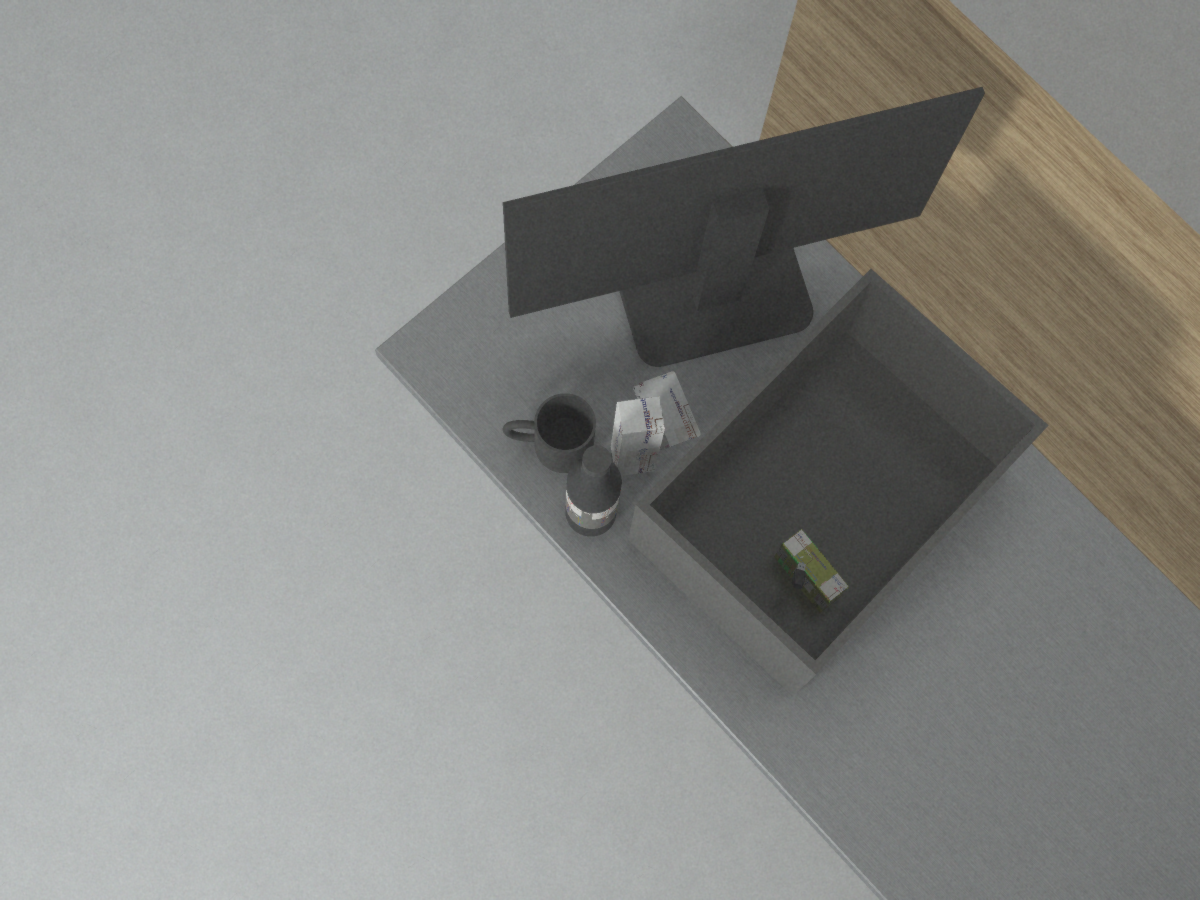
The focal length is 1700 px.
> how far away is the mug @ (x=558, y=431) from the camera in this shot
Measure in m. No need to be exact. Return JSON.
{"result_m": 2.0}
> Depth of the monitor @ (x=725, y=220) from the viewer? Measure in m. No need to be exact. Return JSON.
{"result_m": 1.8}
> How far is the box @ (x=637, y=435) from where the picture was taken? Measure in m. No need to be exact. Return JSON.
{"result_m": 1.8}
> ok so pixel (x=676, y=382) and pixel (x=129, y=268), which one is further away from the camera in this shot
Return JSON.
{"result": "pixel (x=129, y=268)"}
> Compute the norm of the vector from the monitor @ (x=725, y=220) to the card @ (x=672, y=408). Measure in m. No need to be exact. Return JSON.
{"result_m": 0.3}
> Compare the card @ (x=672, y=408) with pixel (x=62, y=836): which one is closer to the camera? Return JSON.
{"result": "card @ (x=672, y=408)"}
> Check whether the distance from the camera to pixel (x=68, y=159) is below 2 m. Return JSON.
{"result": false}
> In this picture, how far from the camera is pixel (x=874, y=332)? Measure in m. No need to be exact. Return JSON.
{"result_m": 2.0}
